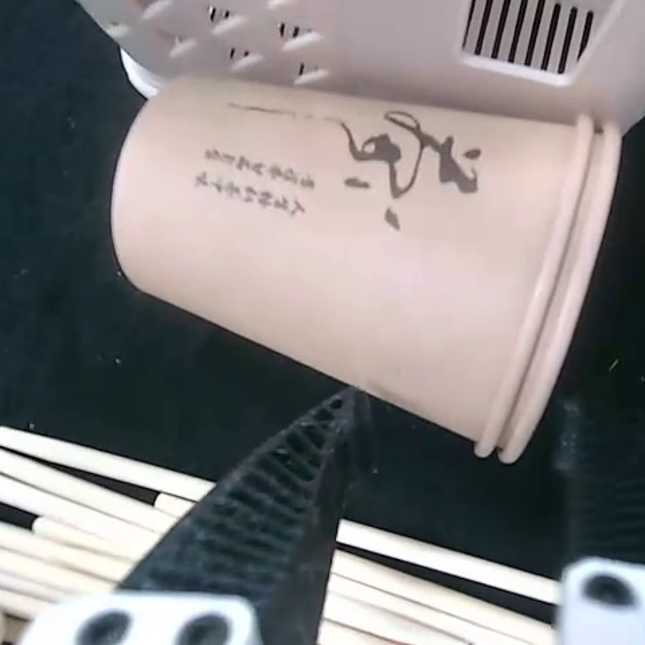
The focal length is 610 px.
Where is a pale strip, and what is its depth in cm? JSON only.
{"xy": [70, 456], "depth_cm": 15.8}
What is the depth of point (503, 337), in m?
0.11
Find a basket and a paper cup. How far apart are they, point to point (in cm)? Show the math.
Basket: at (411, 40), depth ≈ 11.5 cm
Paper cup: at (405, 249), depth ≈ 11.2 cm
Difference across the image ≈ 3.9 cm
Depth difference = 11.5 - 11.2 = 0.3 cm
Straight-line distance = sqrt(difference across the image^2 + depth difference^2) = sqrt(3.9^2 + 0.3^2) = 3.9 cm
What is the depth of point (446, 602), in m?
0.16
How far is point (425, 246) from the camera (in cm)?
11.2
